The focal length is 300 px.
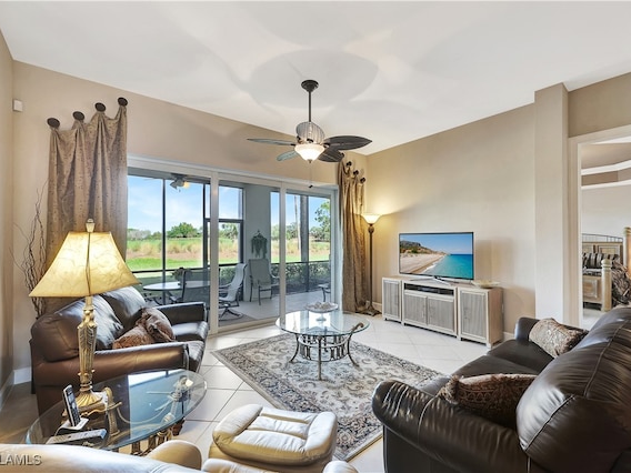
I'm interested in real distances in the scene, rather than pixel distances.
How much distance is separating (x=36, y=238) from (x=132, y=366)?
1.98m

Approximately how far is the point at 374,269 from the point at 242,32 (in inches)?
167

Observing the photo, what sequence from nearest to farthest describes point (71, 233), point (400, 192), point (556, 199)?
point (71, 233)
point (556, 199)
point (400, 192)

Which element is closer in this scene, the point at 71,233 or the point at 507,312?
the point at 71,233

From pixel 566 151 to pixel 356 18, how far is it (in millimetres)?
2640

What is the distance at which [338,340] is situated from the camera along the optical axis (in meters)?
2.94

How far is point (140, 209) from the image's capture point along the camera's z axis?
145 inches

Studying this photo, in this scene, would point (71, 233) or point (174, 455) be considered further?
point (71, 233)

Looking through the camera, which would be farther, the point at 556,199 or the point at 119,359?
the point at 556,199

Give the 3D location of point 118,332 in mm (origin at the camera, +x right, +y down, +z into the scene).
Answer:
(-1548, 757, 2360)

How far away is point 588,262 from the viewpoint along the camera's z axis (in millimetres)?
5974

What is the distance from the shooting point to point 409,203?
494 cm

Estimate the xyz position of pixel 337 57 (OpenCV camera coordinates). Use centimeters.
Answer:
(20, -162, 268)

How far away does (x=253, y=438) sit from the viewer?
1.41 meters

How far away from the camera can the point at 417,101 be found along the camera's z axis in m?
3.51

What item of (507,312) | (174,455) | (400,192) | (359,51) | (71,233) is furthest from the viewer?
(400,192)

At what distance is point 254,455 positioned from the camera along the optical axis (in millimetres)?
1328

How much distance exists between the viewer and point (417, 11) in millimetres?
2140

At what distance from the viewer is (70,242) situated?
1.64m

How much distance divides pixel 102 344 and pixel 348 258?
379 centimetres

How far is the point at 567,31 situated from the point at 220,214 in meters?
4.08

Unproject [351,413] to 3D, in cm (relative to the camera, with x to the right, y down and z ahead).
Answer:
(27, 133, 223)

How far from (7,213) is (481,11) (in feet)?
13.9
